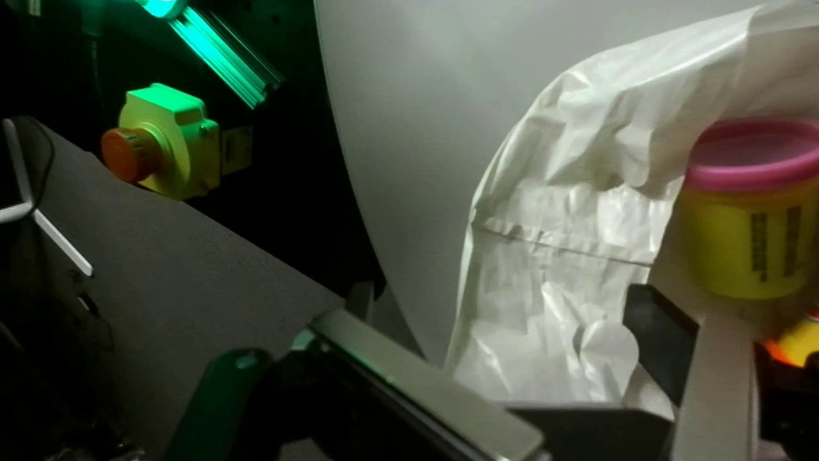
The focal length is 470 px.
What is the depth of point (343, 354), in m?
0.11
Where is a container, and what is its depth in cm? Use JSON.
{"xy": [749, 197], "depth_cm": 15.2}
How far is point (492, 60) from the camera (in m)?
0.23
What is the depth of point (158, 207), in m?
2.34
